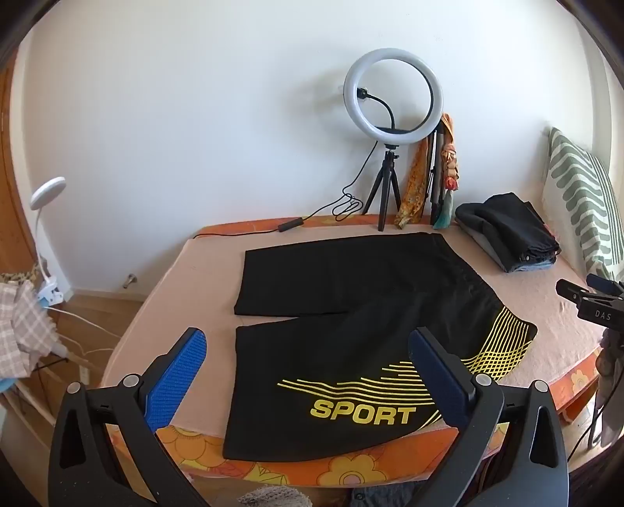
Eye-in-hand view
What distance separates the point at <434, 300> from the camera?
About 359 mm

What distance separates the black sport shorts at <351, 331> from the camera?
About 320 mm

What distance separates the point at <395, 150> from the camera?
About 585 mm

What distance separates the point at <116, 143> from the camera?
About 560 mm

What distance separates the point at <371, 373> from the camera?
About 271 mm

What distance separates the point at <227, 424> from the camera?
About 224 mm

